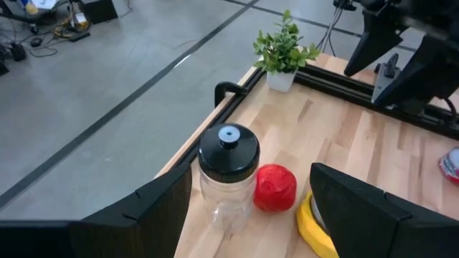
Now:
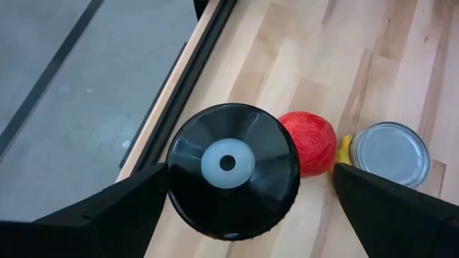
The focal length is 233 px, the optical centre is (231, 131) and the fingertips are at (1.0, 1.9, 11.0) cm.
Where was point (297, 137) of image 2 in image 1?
[269, 176]
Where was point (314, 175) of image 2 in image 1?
[282, 209]
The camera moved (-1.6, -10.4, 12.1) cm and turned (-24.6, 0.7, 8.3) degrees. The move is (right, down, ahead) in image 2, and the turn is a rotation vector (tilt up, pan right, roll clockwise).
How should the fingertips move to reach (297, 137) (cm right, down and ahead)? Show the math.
In image 1: (269, 176)
Lens distortion: small
With the camera's turn undone = (269, 176) rotated by (24.6, -0.7, -8.3) degrees = (265, 69)
Disparity in y = 69 − 137 = -68 px
Pixels from centre = 69 − 131 = -62 px
Depth = (focal length × move down − pixels from centre × move ahead) ÷ disparity = (233 × (-10.4) − (-62) × 12.1) ÷ (-68) = (-2423.2 − (-750.2)) ÷ (-68) = -1673 ÷ (-68) = 24.6 cm
Right of the camera = (x − centre x) × depth ÷ focal length = (297 − 231) × 24.6 ÷ 233 = 7.0 cm
Down from the camera = (y − centre y) × depth ÷ focal length = (137 − 131) × 24.6 ÷ 233 = 0.6 cm
From the fingertips = (right, down, depth) − fingertips = (7.0, 0.6, 24.6) − (1.0, 1.9, 11.0) = (6.0, -1.3, 13.6) cm
Between the fingers? no
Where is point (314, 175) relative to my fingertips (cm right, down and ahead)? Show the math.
In image 1: (282, 209)
Lens distortion: small
With the camera's turn undone = (282, 209) rotated by (24.6, -0.7, -8.3) degrees = (280, 99)
Disparity in y = 99 − 175 = -76 px
Pixels from centre = 99 − 131 = -32 px
Depth = (focal length × move down − pixels from centre × move ahead) ÷ disparity = (233 × (-10.4) − (-32) × 12.1) ÷ (-76) = (-2423.2 − (-387.2)) ÷ (-76) = -2036 ÷ (-76) = 26.8 cm
Right of the camera = (x − centre x) × depth ÷ focal length = (314 − 231) × 26.8 ÷ 233 = 9.5 cm
Down from the camera = (y − centre y) × depth ÷ focal length = (175 − 131) × 26.8 ÷ 233 = 5.1 cm
From the fingertips = (right, down, depth) − fingertips = (9.5, 5.1, 26.8) − (1.0, 1.9, 11.0) = (8.5, 3.2, 15.8) cm
Between the fingers? no
